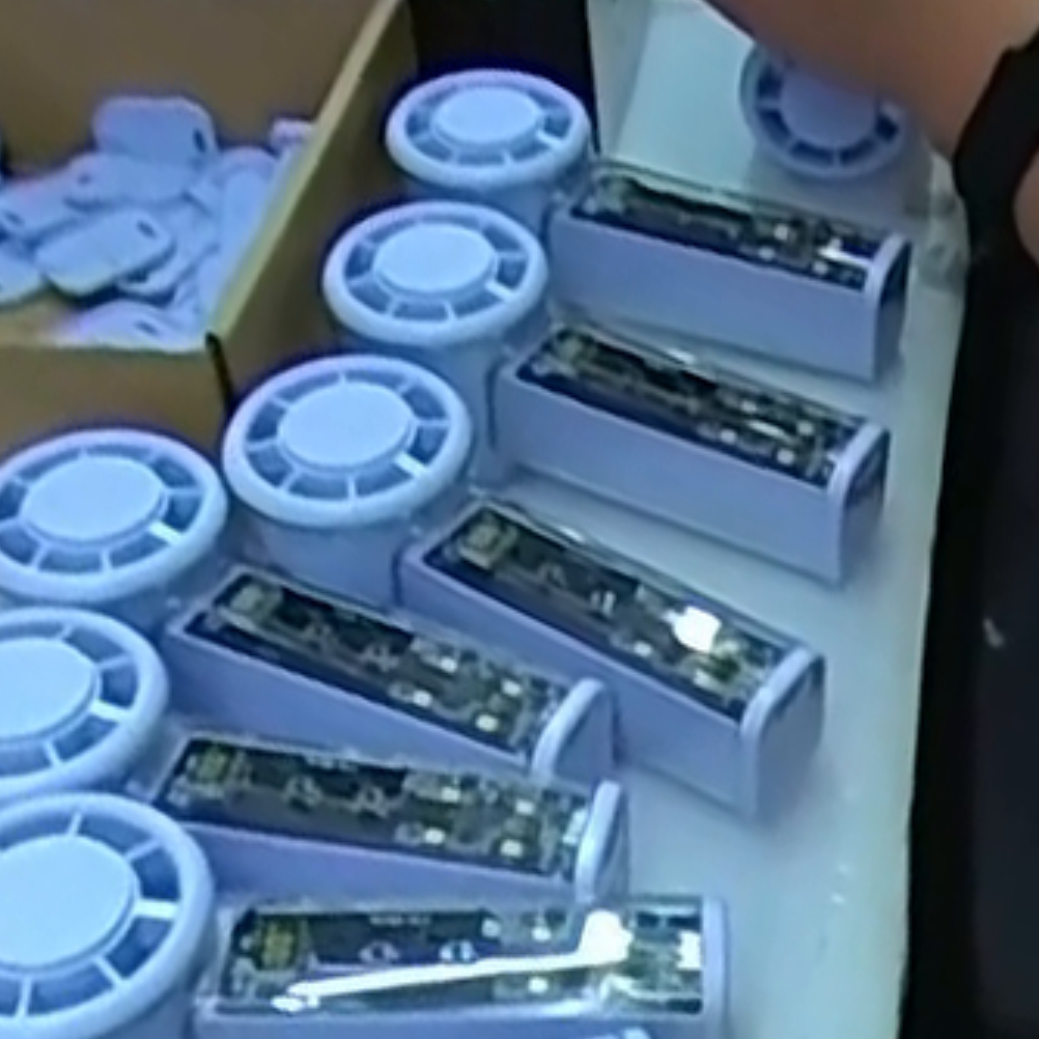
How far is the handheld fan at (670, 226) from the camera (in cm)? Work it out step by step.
Edge pixels: (388, 114), (897, 344)
Real span ≈ 15.9 cm
Span in the image = √((897 - 388)² + (344 - 114)²) = 559 px
Focal length ≈ 2030 px
Distance from the camera = focal length · real span / span in the image = 2030 · 15.9 / 559 = 57.7 cm
